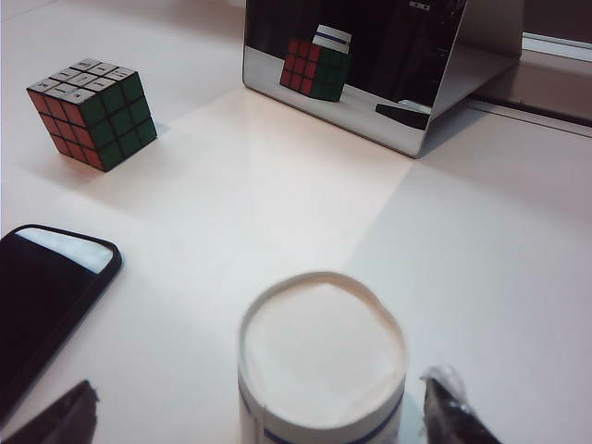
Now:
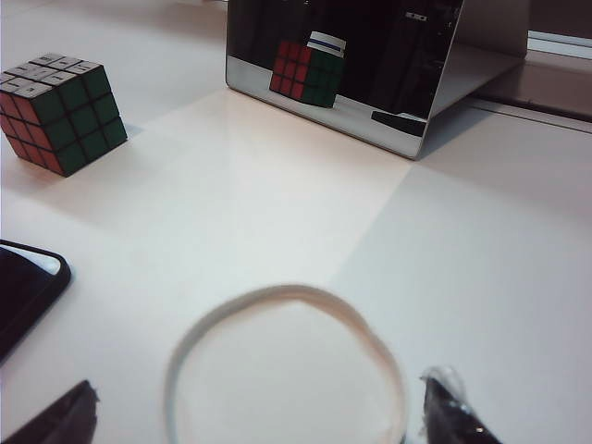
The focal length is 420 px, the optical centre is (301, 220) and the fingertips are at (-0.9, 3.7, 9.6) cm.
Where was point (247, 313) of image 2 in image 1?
[289, 293]
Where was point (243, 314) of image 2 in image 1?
[287, 294]
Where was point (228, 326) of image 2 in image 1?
[277, 304]
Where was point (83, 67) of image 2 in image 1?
[120, 74]
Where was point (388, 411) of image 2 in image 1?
[392, 359]
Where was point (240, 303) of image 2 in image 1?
[283, 286]
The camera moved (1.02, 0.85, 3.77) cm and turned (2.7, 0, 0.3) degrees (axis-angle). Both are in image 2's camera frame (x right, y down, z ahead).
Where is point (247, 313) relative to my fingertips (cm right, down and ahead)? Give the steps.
In image 1: (289, 293)
Lens distortion: small
With the camera's turn undone = (289, 293) rotated by (-2.7, 0, -0.3) degrees = (289, 314)
Parallax in x = 289 - 247 = 42 px
Pixels from centre = 289 - 301 = -12 px
Depth = (focal length * move right - pixels from centre * move ahead) / parallax = (420 * 1.02 - (-12) * 3.77) / 42 = (428.4 - (-45.24)) / 42 = 473.64 / 42 = 11.3 cm
Right of the camera = (x - centre x) * depth / focal length = (247 - 301) * 11.3 / 420 = -1.5 cm
Down from the camera = (y - centre y) * depth / focal length = (313 - 220) * 11.3 / 420 = 2.5 cm
Offset = (right, down, depth) - fingertips = (-1.5, 2.5, 11.3) - (-0.9, 3.7, 9.6) = (-0.6, -1.2, 1.7) cm
Between the fingers? no
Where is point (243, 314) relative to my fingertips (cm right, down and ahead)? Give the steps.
In image 1: (287, 294)
Lens distortion: small
With the camera's turn undone = (287, 294) rotated by (-2.7, 0, -0.3) degrees = (287, 315)
Parallax in x = 287 - 243 = 44 px
Pixels from centre = 287 - 301 = -14 px
Depth = (focal length * move right - pixels from centre * move ahead) / parallax = (420 * 1.02 - (-14) * 3.77) / 44 = (428.4 - (-52.78)) / 44 = 481.18 / 44 = 10.9 cm
Right of the camera = (x - centre x) * depth / focal length = (243 - 301) * 10.9 / 420 = -1.5 cm
Down from the camera = (y - centre y) * depth / focal length = (314 - 220) * 10.9 / 420 = 2.4 cm
Offset = (right, down, depth) - fingertips = (-1.5, 2.4, 10.9) - (-0.9, 3.7, 9.6) = (-0.6, -1.3, 1.3) cm
Between the fingers? no
